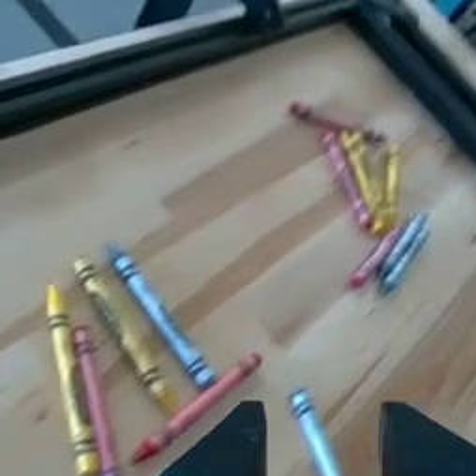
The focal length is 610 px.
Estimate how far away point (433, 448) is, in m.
0.083
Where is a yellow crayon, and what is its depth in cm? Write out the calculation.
Position in the image: (55, 302)
Edge pixels: (50, 285), (89, 474)
Apparent size = √((89 − 50)² + (474 − 285)²) = 193 px
Real size ≈ 9.2 cm
Depth = focal length × real size / apparent size = 610 × 9.2 / 193 = 29.1 cm
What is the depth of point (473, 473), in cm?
7.5
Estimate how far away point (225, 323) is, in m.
0.339
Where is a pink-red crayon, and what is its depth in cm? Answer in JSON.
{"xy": [184, 418], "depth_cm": 29.3}
